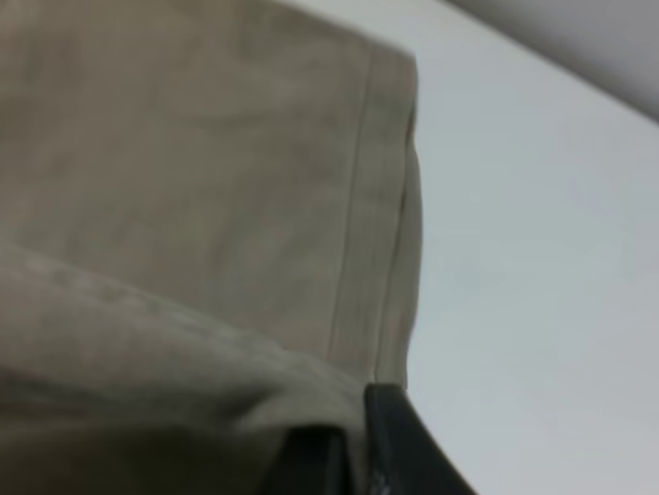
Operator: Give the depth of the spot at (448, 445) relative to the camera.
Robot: 28.9 centimetres
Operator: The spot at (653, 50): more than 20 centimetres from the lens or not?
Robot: Yes
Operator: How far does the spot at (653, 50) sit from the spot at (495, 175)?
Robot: 13.8 centimetres
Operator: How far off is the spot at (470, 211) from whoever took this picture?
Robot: 33.6 centimetres
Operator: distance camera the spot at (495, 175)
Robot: 34.9 centimetres
